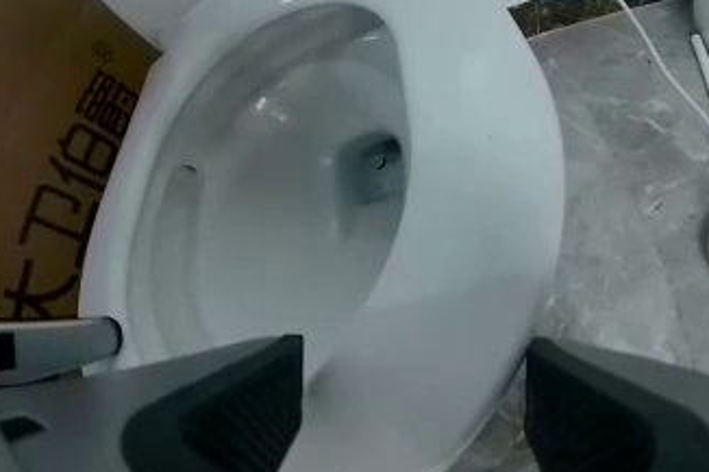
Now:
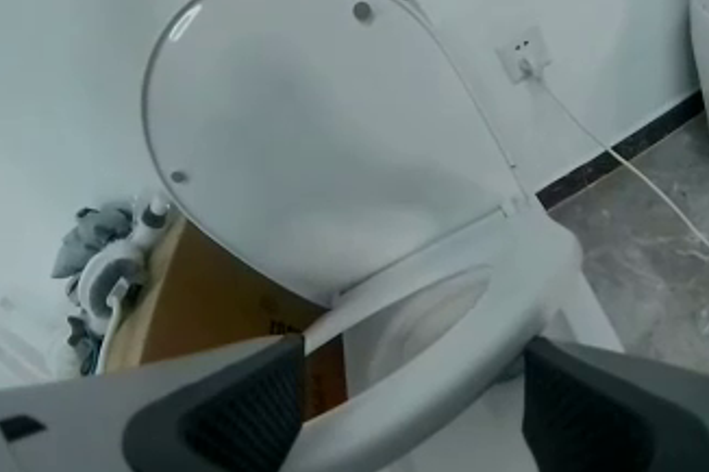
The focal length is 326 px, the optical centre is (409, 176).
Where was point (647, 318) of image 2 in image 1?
[576, 181]
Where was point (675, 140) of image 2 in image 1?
[651, 11]
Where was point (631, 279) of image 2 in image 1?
[567, 133]
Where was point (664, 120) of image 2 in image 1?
out of view
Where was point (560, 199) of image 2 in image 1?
hidden
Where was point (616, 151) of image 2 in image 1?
out of view
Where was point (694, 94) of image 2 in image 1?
out of view
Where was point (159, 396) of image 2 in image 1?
on the gripper
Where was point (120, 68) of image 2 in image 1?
out of view
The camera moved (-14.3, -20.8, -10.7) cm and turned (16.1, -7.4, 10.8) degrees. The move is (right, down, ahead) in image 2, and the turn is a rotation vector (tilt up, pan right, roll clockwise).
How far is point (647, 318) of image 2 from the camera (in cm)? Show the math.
Match in image 1: (576, 181)
Lens distortion: too large to triangulate
Estimated depth ≈ 55.0 cm
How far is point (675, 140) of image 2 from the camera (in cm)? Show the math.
Match in image 1: (651, 11)
Lens distortion: too large to triangulate
Estimated depth ≈ 72.4 cm
